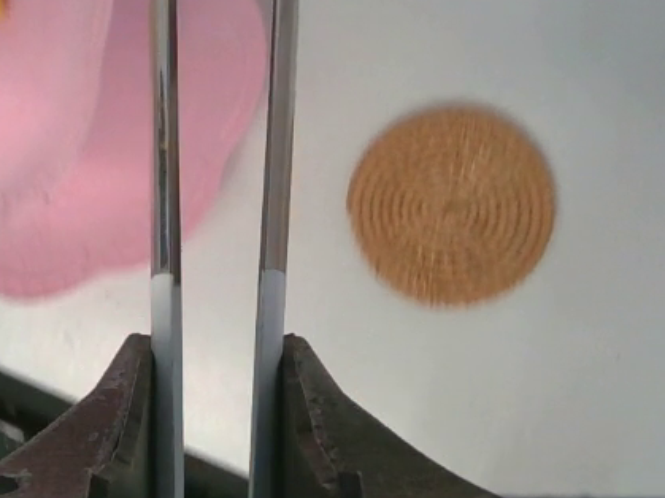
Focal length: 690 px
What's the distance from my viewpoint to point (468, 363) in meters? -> 0.364 m or so.
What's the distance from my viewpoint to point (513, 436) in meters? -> 0.365 m or so.
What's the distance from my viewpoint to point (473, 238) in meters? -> 0.357 m or so.
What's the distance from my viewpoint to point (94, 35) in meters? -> 0.249 m or so.
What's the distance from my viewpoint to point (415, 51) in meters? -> 0.357 m or so.
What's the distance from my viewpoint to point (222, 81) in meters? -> 0.353 m or so.
